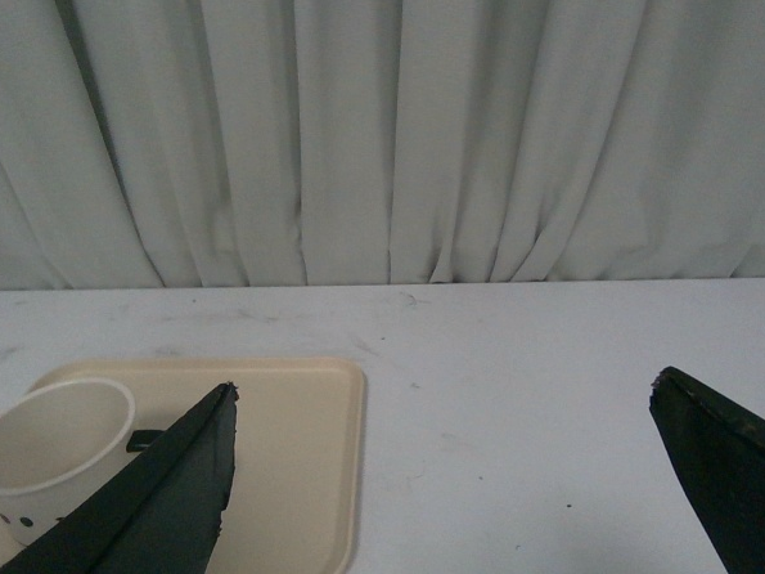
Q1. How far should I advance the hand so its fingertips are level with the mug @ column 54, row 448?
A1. About 181 millimetres

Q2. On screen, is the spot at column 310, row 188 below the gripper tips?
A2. No

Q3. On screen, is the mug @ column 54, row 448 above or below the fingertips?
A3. Below

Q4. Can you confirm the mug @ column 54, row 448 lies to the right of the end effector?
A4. No

